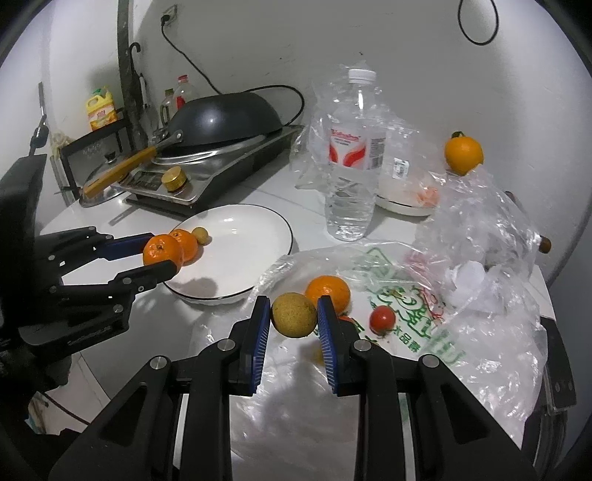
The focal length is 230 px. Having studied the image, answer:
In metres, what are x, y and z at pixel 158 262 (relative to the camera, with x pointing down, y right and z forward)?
(0.017, -0.113, 0.167)

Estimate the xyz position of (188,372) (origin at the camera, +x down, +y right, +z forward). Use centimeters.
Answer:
(4.7, -3.8, 6.6)

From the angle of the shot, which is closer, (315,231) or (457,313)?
(457,313)

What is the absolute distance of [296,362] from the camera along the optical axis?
187mm

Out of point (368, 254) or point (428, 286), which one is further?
point (368, 254)

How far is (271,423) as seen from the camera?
142 mm

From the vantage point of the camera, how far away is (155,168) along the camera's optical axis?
1.243 ft

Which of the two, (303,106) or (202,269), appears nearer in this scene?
(202,269)

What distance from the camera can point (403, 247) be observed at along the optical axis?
0.763 feet

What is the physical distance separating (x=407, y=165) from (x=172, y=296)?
397 mm

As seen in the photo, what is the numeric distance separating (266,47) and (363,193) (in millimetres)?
570

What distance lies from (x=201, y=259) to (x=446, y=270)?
0.291 metres

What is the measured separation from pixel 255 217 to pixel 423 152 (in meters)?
0.287

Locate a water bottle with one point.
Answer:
[352, 162]

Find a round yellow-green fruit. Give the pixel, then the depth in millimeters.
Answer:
(293, 315), 110 millimeters

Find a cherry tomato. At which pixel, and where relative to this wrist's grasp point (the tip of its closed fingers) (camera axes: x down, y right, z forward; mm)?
(383, 320), offset (37, 84, 65)

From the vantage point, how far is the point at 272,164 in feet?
1.809

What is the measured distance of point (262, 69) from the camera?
1.739 ft

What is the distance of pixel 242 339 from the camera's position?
84 mm

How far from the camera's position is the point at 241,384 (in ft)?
0.211
